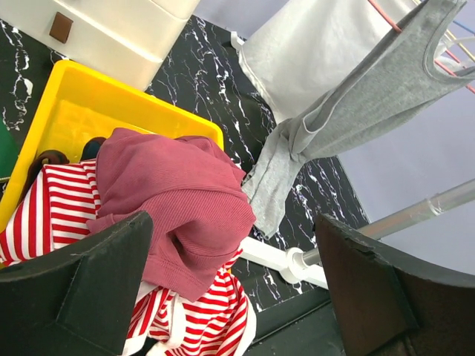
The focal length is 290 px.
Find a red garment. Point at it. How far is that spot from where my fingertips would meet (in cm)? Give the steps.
Where the fingertips would meet: at (234, 218), depth ≈ 14.9 cm
Red garment: at (183, 181), depth ≈ 22.0 cm
Forward = object depth − fingertip depth = 22.0 − 14.9 = 7.1 cm
Right of the fingertips ≈ -4.0 cm
Down from the fingertips ≈ -1.9 cm
Total distance = √(forward² + right² + down²) = √(7.1² + (-4.0)² + (-1.9)²) = 8.4 cm
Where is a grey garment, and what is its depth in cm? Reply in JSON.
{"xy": [396, 81], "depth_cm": 43.5}
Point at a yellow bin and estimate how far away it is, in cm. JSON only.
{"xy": [84, 103], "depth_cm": 40.5}
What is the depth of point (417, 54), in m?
0.390
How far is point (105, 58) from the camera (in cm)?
43.6
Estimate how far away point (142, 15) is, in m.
0.389
